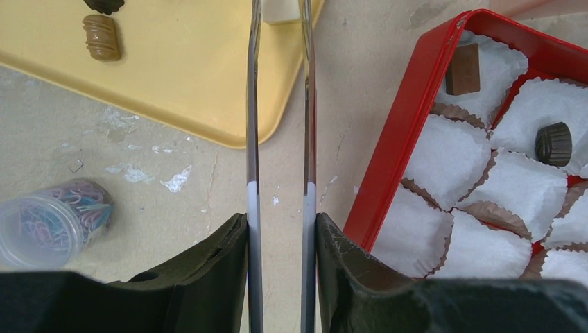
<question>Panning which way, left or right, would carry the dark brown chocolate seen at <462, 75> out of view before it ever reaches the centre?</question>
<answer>left</answer>
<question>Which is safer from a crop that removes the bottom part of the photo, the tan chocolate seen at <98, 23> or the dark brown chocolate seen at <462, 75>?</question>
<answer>the tan chocolate</answer>
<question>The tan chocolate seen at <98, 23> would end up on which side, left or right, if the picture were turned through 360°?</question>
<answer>left</answer>
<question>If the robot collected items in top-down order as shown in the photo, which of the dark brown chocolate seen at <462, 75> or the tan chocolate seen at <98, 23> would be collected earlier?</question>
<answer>the tan chocolate</answer>
